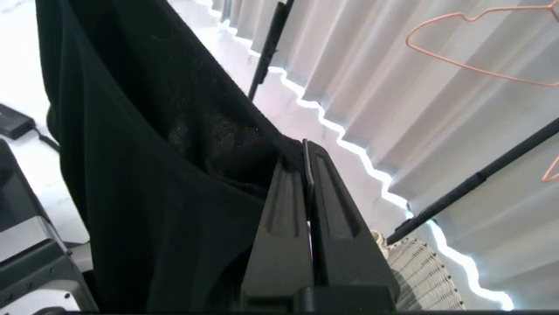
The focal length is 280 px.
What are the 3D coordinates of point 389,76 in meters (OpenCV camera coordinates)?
(0.485, -0.345, 1.213)

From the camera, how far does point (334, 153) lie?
1562 millimetres

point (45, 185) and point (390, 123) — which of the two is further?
point (390, 123)

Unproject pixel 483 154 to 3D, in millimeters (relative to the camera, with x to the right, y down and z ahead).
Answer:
(767, -7, 1037)

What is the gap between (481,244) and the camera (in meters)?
1.15

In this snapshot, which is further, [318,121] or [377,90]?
[318,121]

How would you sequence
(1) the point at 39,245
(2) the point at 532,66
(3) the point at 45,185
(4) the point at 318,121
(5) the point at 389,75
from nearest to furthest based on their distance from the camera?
(1) the point at 39,245 → (2) the point at 532,66 → (3) the point at 45,185 → (5) the point at 389,75 → (4) the point at 318,121

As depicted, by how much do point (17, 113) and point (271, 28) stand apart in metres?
1.09

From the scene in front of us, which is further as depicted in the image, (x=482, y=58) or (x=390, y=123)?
(x=390, y=123)

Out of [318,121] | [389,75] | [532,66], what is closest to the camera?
[532,66]

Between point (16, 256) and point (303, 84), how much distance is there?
1417 millimetres

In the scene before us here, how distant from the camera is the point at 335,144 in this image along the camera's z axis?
5.195 ft

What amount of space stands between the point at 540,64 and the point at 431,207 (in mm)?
579

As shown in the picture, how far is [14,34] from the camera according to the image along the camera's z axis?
1402mm

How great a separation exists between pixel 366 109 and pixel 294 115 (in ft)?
1.50

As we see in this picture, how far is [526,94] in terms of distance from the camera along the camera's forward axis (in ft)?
2.91

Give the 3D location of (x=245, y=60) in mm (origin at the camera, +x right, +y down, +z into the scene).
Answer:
(-206, -618, 1819)

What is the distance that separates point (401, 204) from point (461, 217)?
26.7 centimetres

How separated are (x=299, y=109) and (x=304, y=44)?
38.2cm

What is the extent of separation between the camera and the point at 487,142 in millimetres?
1011

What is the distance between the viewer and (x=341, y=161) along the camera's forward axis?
1548mm

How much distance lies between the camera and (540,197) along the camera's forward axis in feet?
3.12

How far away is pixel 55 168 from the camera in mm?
1052
